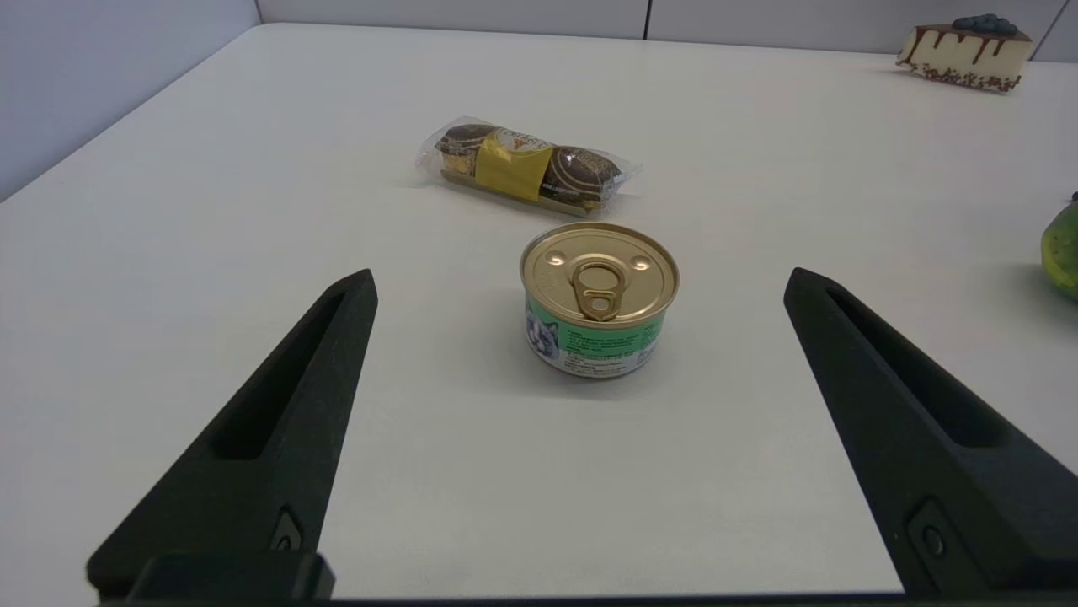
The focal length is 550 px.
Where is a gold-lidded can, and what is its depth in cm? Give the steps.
Pixel: (600, 279)
Edge pixels: (561, 369), (618, 226)
Apparent size = √((618 − 561)² + (369 − 226)²) = 154 px
Real size ≈ 7.6 cm
Distance = focal length × real size / apparent size = 550 × 7.6 / 154 = 27.1 cm
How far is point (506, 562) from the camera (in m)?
0.21
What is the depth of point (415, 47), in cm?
59.4
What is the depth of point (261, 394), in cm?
8.9
